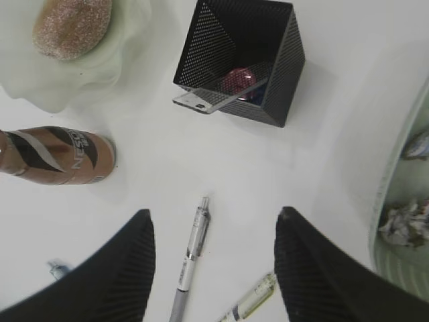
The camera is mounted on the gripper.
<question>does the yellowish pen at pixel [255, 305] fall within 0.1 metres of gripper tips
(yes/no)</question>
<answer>no</answer>
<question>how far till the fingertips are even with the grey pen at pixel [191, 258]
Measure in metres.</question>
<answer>0.159</answer>
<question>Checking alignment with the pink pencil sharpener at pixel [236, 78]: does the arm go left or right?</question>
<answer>right</answer>
